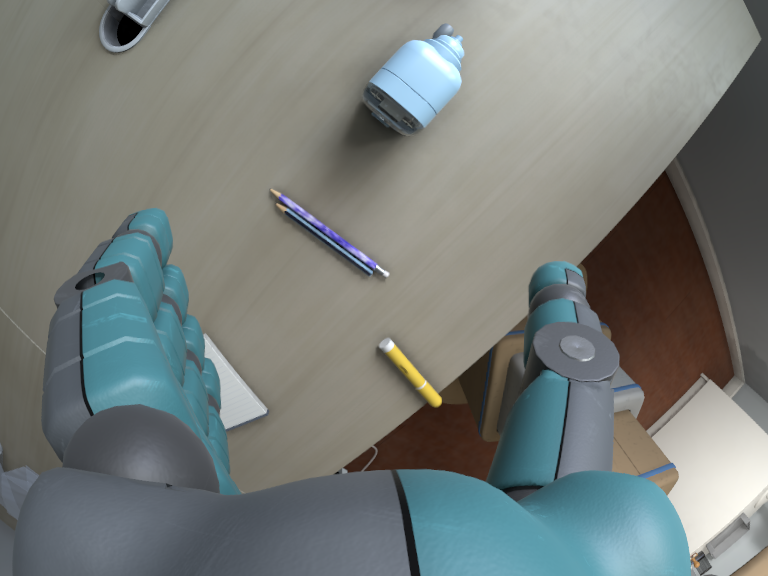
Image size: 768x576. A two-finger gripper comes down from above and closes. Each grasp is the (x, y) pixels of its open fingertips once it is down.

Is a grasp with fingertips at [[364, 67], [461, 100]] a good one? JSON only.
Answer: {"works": true}

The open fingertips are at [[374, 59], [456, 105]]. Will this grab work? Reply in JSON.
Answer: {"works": true}

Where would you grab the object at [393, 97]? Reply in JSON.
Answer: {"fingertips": [[386, 45], [457, 106]]}

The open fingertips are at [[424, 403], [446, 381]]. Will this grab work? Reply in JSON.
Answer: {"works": false, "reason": "off_balance"}

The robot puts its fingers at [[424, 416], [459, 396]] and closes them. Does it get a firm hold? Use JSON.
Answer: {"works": false, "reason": "misses"}

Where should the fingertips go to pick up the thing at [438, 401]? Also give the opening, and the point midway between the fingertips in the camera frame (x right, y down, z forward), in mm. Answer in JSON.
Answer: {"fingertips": [[399, 379], [424, 364]], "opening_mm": 38, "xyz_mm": [35, 106, 467]}

